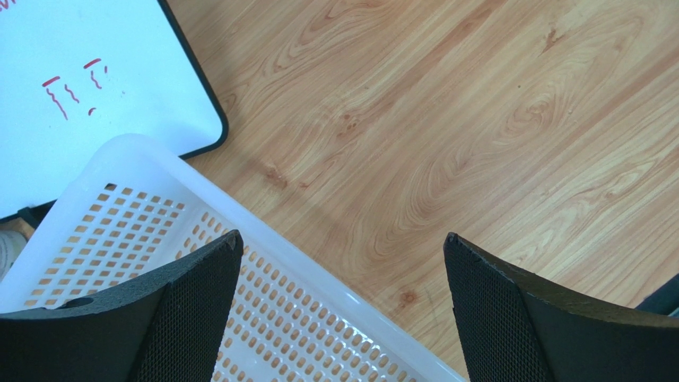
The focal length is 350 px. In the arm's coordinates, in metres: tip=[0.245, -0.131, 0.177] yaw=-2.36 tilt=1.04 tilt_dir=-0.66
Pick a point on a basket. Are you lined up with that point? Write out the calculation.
Basket: pixel (140, 211)
Where the gripper would land if it went straight down: (384, 242)
Error right in the image ≈ -0.211 m
Error up in the image ≈ 0.026 m
Image right, in the arm's axes = (cos(yaw), sin(yaw)) = (cos(-2.36), sin(-2.36)) = (-0.710, -0.704)
Image up, in the arm's axes = (-sin(yaw), cos(yaw)) = (0.704, -0.710)
Move = error right * image right + error up * image up = -0.211 * (-0.710, -0.704) + 0.026 * (0.704, -0.710) = (0.168, 0.130) m
Target = tip + move = (0.245, -0.131) + (0.168, 0.130) = (0.413, -0.001) m
Distance to move = sqrt(0.168^2 + 0.130^2) = 0.212 m
Lined up (within 0.02 m)? 0.212 >= 0.02, so no
